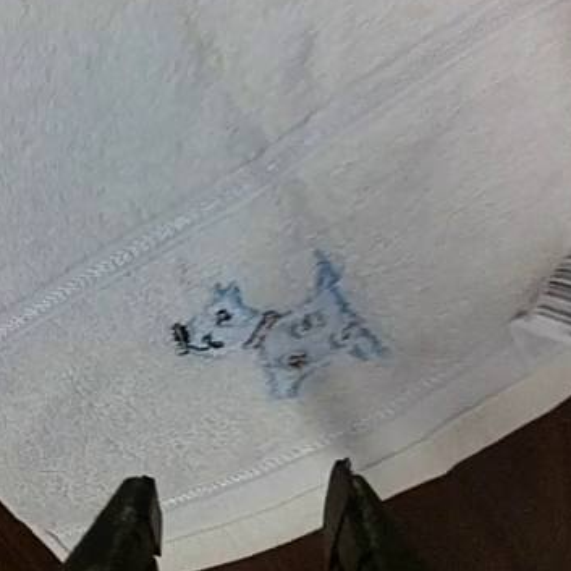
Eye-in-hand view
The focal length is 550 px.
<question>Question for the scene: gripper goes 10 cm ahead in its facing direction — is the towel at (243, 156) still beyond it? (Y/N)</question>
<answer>N</answer>
